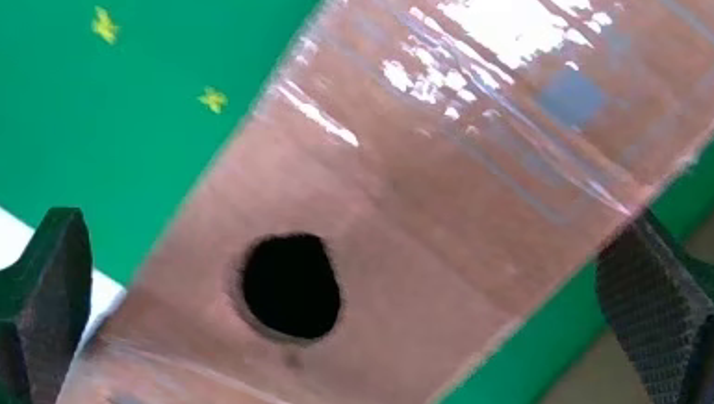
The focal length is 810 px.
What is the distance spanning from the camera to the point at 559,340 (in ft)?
1.368

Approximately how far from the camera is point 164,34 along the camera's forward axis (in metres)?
0.391

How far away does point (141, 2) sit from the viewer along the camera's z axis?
1.267ft

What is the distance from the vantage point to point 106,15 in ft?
1.288

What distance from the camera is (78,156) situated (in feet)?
1.418

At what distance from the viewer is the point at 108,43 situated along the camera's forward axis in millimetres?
399

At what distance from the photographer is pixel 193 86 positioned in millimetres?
400
